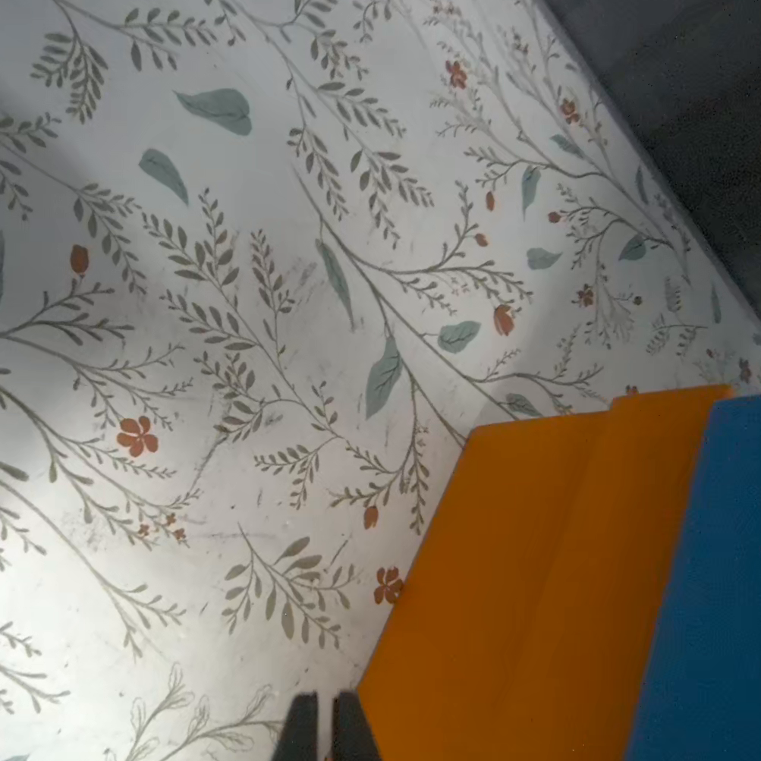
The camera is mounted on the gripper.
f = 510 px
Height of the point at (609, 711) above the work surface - 11.0 cm
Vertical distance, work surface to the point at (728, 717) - 13.7 cm
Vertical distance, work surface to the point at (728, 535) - 12.9 cm
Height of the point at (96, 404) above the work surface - 0.0 cm
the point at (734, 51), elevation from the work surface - 4.9 cm
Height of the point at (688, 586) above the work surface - 12.3 cm
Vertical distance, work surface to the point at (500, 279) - 0.0 cm
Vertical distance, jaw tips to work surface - 11.3 cm
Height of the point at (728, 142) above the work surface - 2.4 cm
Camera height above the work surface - 20.2 cm
